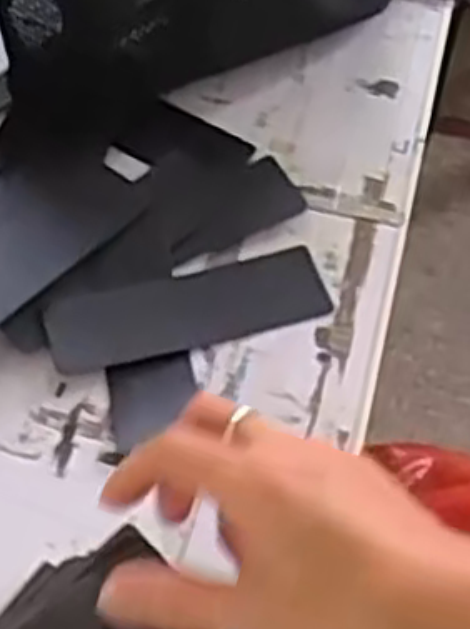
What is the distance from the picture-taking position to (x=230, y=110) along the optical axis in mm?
667

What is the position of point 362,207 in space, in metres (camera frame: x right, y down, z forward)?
(0.073, -0.061, 0.632)

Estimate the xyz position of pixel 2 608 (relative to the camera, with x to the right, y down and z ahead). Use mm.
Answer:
(-104, 131, 493)

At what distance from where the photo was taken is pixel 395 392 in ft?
4.751

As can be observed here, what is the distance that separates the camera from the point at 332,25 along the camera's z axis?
68.5cm

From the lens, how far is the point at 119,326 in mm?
574

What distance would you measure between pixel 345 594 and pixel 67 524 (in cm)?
18.7

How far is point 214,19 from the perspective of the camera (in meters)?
0.648

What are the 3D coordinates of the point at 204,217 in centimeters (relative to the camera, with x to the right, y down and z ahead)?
(-1.7, -5.4, 61.2)

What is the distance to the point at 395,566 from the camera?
36.6 centimetres

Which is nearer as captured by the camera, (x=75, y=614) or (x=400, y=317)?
(x=75, y=614)

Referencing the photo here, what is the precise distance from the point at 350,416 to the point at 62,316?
0.517 ft

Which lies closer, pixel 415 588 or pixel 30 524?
pixel 415 588

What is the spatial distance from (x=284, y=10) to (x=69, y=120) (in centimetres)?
14.3

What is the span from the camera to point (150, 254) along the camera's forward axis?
0.599 metres

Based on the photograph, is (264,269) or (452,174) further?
(452,174)

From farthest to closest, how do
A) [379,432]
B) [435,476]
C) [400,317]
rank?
[400,317] > [379,432] > [435,476]

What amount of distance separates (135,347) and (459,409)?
95.0 centimetres

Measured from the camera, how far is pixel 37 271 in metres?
0.585

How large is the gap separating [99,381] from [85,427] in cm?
2.6

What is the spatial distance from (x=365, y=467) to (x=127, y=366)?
7.48 inches

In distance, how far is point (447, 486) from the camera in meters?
1.237

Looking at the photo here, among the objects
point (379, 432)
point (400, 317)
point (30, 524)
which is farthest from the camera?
point (400, 317)
